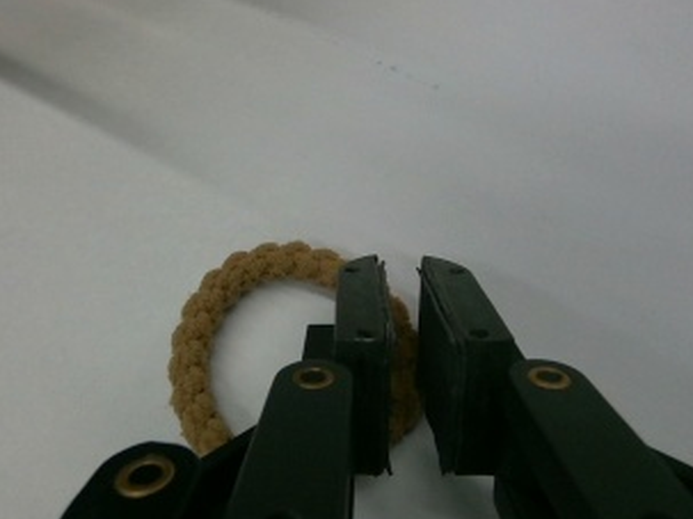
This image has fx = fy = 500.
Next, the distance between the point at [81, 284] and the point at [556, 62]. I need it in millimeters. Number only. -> 149
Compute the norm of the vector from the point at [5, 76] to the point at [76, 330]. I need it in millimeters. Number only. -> 106
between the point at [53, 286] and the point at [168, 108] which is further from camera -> point at [168, 108]
